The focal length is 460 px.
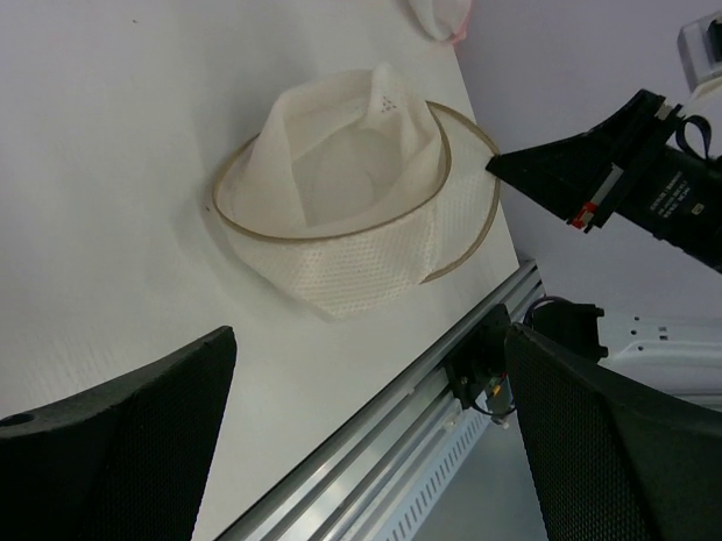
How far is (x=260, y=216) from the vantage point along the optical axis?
12.37 inches

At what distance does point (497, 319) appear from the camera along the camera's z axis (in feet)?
2.140

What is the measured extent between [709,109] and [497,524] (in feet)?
2.096

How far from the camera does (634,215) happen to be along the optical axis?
0.310 metres

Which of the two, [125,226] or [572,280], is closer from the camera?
[125,226]

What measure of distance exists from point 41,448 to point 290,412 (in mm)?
307

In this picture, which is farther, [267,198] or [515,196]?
[515,196]

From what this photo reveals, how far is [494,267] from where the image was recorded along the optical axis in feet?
2.336

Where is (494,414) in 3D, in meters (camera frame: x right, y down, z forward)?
(0.179, 0.194, 0.604)

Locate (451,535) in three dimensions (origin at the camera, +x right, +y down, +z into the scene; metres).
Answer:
(0.098, 0.289, 0.488)

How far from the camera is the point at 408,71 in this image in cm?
60.7

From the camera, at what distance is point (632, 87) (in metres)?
0.676

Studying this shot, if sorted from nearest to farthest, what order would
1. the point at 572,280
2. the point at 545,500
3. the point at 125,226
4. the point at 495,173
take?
1. the point at 545,500
2. the point at 125,226
3. the point at 495,173
4. the point at 572,280

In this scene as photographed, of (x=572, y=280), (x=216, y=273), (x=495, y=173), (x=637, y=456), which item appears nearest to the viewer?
(x=637, y=456)

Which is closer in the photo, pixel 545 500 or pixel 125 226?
pixel 545 500

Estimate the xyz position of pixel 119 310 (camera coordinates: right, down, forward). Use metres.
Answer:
(-0.145, 0.024, 0.275)

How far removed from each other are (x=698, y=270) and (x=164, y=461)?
33.19 inches

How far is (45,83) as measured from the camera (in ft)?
0.879

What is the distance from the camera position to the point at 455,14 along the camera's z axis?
0.608 m

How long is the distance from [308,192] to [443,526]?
1.252 feet

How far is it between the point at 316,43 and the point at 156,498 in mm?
466

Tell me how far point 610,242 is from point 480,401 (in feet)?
1.309

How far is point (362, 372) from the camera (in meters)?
0.431
